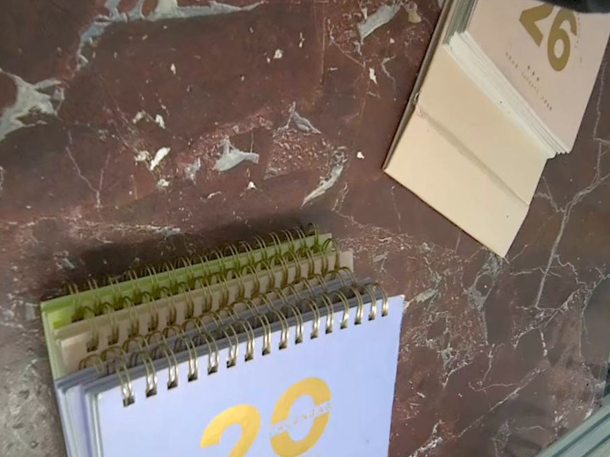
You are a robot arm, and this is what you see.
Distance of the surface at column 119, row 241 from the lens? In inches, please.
7.5
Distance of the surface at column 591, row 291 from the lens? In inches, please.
20.1
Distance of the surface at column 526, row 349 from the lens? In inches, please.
17.6
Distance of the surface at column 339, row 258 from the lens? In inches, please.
9.5
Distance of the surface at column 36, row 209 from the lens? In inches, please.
6.5
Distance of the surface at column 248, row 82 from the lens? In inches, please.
8.9
